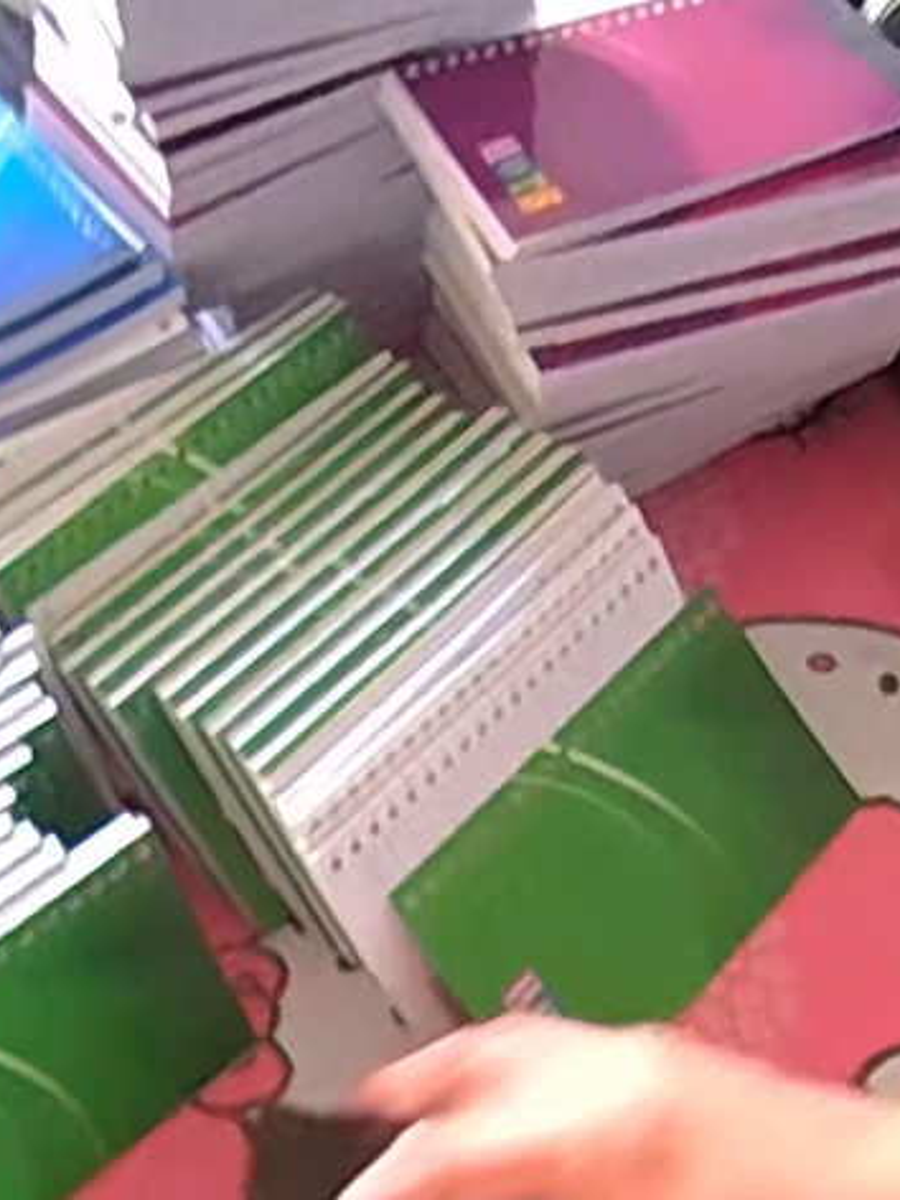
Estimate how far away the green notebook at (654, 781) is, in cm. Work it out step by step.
Opposite edges: (469, 1016), (789, 699)
Actual size ≈ 11.9 cm
Size in pixels = sqrt((789 - 469)^2 + (1016 - 699)^2) = 450 px
Focal length ≈ 1570 px
Depth = focal length * actual size / size in pixels = 1570 * 11.9 / 450 = 41.5 cm
